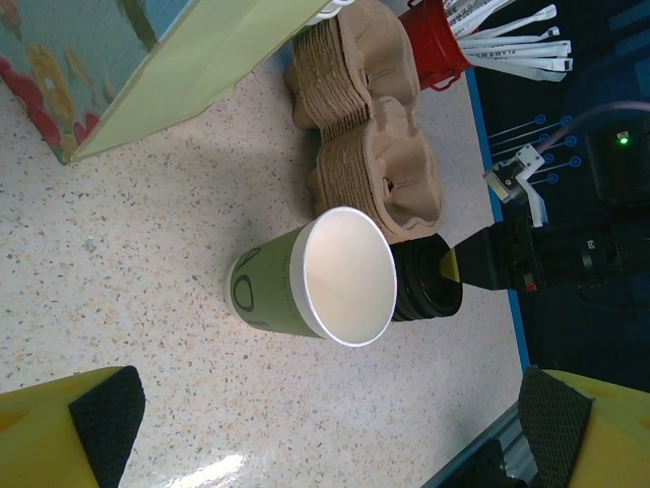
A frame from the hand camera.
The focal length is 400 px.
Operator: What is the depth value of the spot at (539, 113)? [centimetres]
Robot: ~71.1 centimetres.
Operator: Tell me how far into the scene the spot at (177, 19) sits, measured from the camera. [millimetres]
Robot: ~132 millimetres.
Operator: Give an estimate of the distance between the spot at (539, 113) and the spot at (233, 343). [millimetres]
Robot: ~689 millimetres.
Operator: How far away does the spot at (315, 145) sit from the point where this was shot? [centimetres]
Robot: ~40.9 centimetres.
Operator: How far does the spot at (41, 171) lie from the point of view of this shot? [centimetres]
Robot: ~23.5 centimetres.
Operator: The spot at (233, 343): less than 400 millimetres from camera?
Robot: Yes.
